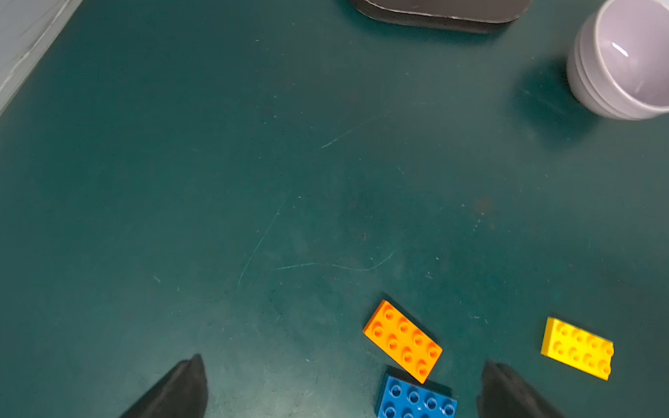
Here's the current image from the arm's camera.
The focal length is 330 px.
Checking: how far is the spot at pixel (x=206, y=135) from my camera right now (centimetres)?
approx. 30.0cm

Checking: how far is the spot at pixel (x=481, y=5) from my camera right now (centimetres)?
approx. 34.3cm

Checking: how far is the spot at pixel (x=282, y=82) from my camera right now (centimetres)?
approx. 31.4cm

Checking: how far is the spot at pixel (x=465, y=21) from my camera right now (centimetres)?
approx. 34.1cm

